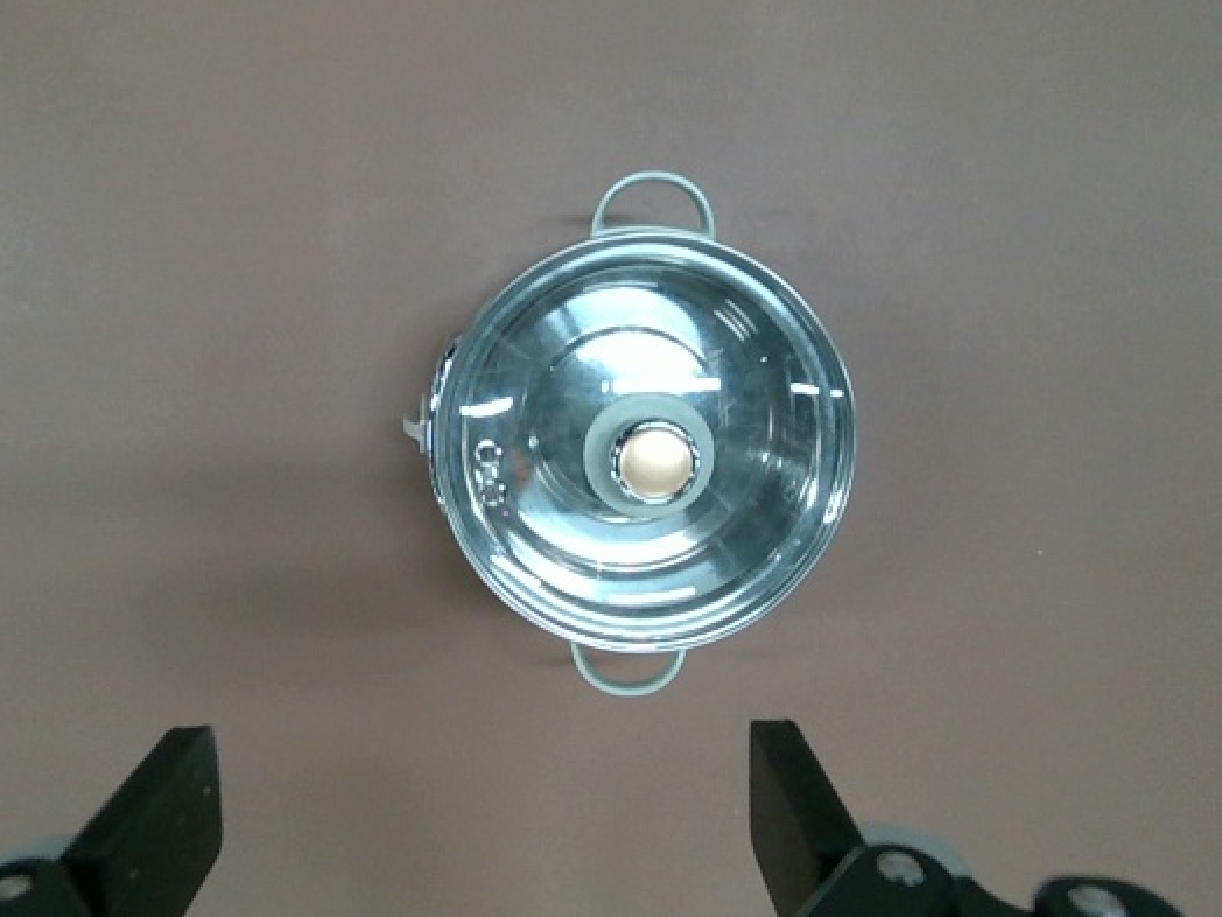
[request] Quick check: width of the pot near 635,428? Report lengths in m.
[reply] 0.250 meters
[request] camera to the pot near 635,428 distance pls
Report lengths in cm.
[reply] 48.2 centimeters
